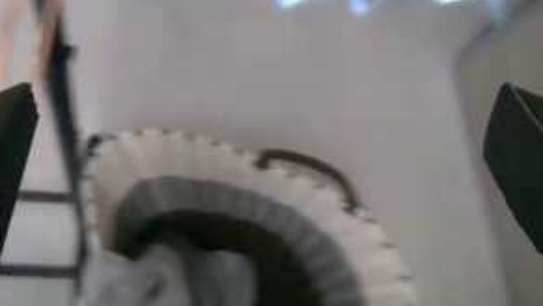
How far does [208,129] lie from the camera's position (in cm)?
128.7

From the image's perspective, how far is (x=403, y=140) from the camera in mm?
1394

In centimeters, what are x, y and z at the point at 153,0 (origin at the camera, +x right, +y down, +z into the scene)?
(-27.2, -34.9, 135.1)

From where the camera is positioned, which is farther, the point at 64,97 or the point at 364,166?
the point at 364,166

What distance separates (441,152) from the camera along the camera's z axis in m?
1.41

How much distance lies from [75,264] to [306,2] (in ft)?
2.63

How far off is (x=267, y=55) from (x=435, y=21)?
0.45 m

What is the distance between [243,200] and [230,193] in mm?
33

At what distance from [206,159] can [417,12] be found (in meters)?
0.89

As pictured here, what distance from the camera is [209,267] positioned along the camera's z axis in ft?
3.70

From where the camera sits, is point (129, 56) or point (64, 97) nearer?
point (64, 97)

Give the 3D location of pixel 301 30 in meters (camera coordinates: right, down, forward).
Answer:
(0.067, -0.289, 1.423)

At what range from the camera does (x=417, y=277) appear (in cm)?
129.3

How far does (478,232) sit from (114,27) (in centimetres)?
91.7

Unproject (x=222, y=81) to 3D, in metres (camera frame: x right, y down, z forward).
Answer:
(-0.111, -0.160, 1.333)

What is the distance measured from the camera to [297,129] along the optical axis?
1340 millimetres

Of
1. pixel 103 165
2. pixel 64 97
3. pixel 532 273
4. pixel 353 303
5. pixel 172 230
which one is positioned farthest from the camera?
pixel 532 273

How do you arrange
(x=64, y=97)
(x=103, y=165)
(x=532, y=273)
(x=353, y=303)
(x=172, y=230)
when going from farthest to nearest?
1. (x=532, y=273)
2. (x=172, y=230)
3. (x=353, y=303)
4. (x=103, y=165)
5. (x=64, y=97)

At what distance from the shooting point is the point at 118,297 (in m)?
0.65

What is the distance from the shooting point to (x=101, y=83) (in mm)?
1262

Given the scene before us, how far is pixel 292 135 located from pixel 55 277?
570 mm

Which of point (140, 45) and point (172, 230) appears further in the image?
point (140, 45)

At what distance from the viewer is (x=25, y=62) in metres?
1.23
